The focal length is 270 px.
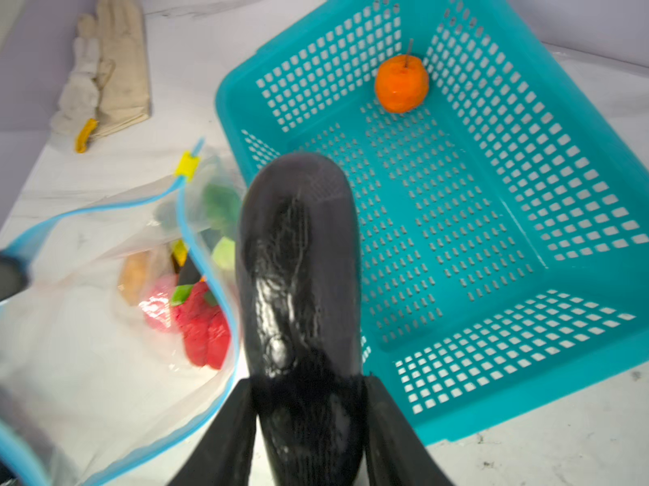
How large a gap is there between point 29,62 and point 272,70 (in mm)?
478

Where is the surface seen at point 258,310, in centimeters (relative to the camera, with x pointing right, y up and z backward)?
(-1.9, -1.8, -7.6)

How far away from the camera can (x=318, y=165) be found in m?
0.082

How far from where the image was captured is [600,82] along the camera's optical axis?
12.21 inches

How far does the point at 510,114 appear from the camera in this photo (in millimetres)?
261

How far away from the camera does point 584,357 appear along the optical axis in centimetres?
19.5

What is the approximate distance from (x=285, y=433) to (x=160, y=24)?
0.603 m

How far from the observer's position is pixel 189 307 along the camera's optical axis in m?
0.249

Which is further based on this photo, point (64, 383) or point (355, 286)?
point (64, 383)

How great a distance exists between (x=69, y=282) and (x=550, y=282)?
2.063ft

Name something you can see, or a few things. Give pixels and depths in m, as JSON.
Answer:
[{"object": "dark purple eggplant", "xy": [297, 260], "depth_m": 0.075}]

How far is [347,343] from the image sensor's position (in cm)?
8.1

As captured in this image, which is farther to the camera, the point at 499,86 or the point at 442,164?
the point at 442,164

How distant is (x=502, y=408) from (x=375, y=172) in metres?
0.241

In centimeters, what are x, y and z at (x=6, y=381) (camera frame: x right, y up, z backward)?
(-49.6, -20.3, -39.7)

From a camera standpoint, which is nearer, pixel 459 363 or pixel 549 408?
pixel 459 363

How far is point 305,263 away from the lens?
7.6 cm

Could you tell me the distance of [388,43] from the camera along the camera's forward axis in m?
0.313
